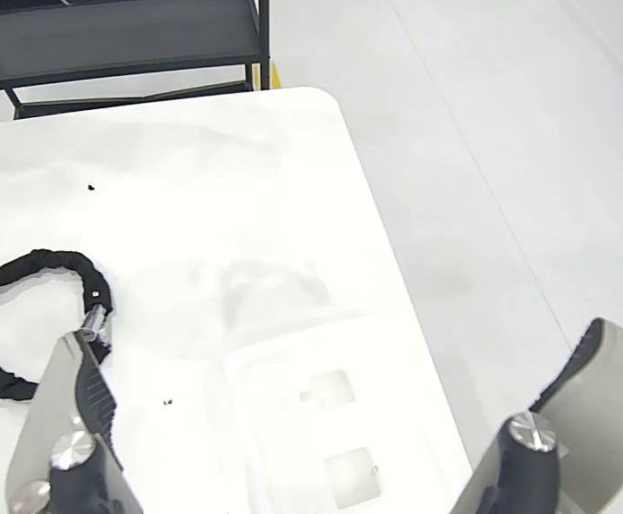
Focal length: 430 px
the point at <54, 232> distance from viewpoint - 56 cm
the point at <523, 324> distance from viewpoint - 118 cm
the point at <509, 131> distance from viewpoint - 157 cm
the point at <133, 230> distance from viewpoint - 57 cm
the point at <433, 167> distance from viewpoint - 146 cm
